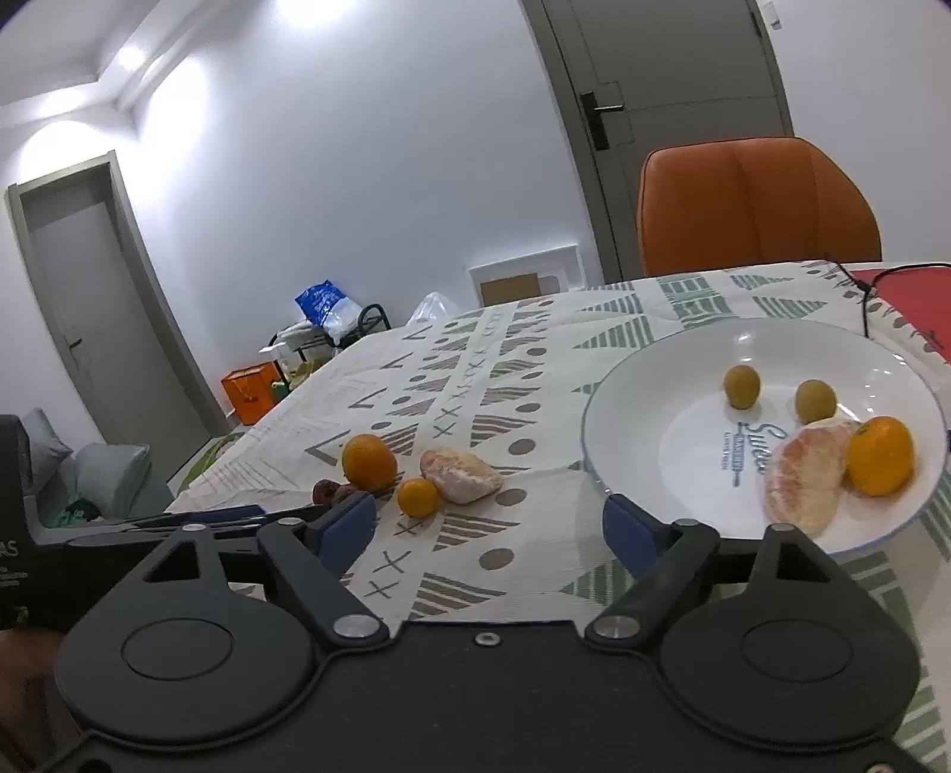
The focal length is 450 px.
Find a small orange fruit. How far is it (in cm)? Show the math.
Position in the image: (417, 497)
Opposite edges: (396, 497), (438, 497)
Span in pixels = 438 − 396 = 42 px
Physical span ≈ 2.6 cm
Distance from the camera = focal length × physical span ÷ span in pixels = 450 × 2.6 ÷ 42 = 27.9 cm
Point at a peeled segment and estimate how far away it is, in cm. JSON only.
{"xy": [803, 473], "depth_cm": 16.7}
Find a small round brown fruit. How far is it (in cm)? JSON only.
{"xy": [741, 382], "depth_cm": 24.0}
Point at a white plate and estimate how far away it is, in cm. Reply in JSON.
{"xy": [661, 427], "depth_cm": 25.2}
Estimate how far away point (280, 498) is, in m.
0.323
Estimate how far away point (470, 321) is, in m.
0.557
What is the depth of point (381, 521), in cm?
27.2
